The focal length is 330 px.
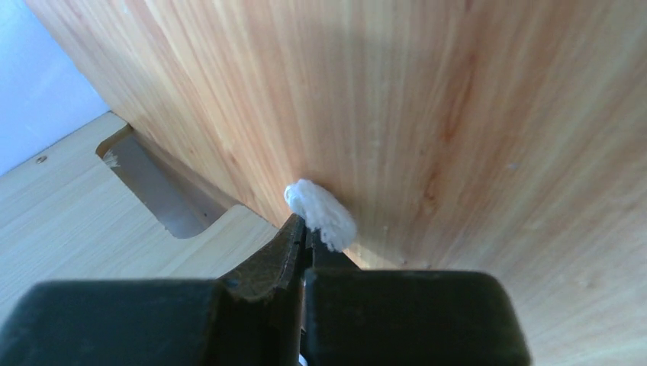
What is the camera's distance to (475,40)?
1.90 inches

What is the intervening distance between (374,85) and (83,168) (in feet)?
1.236

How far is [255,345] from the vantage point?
0.055 m

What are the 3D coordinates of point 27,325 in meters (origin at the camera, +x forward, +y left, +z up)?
(0.031, 0.028, -0.014)

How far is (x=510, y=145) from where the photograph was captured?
5.6 cm

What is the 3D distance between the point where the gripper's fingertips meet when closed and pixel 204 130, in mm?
83

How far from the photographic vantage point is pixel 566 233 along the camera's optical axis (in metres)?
0.060

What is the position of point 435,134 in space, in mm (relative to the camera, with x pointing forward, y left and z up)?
(66, -23, 9)

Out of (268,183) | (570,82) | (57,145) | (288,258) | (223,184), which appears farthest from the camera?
(57,145)

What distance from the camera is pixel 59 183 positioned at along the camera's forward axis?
332 mm

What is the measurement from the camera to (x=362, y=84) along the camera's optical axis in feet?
0.233

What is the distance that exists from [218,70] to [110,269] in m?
0.195

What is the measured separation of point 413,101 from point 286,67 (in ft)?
0.126

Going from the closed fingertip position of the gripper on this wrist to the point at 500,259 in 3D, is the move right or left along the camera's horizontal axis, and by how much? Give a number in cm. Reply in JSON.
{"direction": "right", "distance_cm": 4.9}

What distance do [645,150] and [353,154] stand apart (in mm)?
60

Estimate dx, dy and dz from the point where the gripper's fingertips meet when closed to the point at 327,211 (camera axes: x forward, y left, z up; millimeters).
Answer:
(-30, -9, 7)

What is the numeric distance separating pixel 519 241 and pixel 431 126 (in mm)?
32

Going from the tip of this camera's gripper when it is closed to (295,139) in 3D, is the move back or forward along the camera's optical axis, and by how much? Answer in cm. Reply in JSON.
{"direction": "back", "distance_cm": 3.8}

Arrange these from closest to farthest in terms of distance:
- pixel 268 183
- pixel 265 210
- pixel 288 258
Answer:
pixel 288 258 < pixel 268 183 < pixel 265 210

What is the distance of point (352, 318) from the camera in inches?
1.22

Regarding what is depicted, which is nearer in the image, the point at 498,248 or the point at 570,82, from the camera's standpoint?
the point at 570,82

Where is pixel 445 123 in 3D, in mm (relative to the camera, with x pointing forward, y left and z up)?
(62, -24, 11)

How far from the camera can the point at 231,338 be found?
0.144ft

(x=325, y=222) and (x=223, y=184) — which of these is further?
(x=223, y=184)

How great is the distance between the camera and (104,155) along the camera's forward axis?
1.232 ft

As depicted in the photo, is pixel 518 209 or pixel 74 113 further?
pixel 74 113
